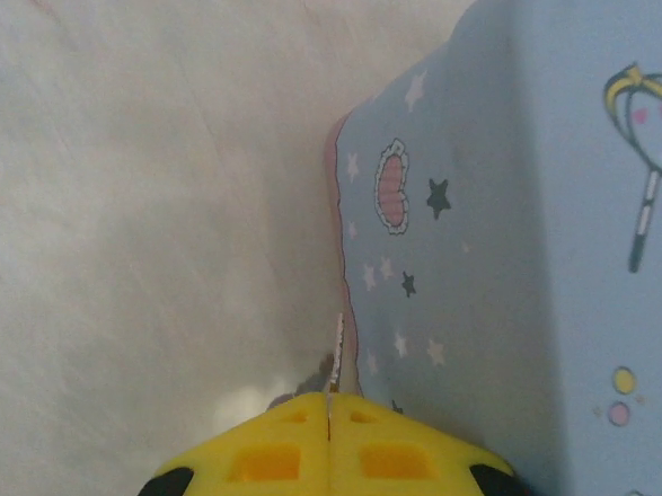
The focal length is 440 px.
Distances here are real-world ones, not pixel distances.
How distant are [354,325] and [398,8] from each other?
0.090 meters

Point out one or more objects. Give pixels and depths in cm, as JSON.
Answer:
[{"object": "key", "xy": [336, 357], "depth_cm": 12.0}]

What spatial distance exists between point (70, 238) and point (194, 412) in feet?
0.167

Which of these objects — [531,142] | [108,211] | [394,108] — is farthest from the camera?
[108,211]

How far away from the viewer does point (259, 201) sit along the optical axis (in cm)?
11.4

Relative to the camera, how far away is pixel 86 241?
10.1 cm

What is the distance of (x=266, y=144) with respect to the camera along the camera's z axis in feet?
0.375

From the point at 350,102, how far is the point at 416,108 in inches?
2.00

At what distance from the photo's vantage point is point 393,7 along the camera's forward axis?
0.413ft

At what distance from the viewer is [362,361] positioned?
11.3 centimetres

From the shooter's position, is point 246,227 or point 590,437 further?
point 246,227

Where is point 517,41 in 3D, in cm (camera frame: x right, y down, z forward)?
(2.2, -2.5, 5.3)

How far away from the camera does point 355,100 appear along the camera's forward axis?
0.122 metres

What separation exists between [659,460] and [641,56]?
0.049 metres

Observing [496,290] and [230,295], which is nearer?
[496,290]

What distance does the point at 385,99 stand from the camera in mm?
86

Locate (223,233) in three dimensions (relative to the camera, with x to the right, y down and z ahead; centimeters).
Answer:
(-2.7, -0.4, 11.1)

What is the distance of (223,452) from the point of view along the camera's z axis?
0.067 m
